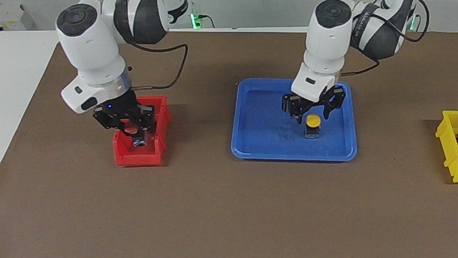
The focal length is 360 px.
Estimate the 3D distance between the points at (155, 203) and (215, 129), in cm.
24.8
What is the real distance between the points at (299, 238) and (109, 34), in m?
0.60
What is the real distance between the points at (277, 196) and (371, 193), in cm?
23.8
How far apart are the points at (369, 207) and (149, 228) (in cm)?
53.2
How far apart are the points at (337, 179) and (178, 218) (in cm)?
40.6
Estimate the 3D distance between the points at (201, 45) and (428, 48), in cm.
75.3
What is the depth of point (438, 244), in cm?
84.5
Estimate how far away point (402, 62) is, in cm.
116.8
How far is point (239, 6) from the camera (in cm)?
193.8
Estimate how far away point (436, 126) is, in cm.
101.8
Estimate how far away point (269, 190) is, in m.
0.92
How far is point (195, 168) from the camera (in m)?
0.95
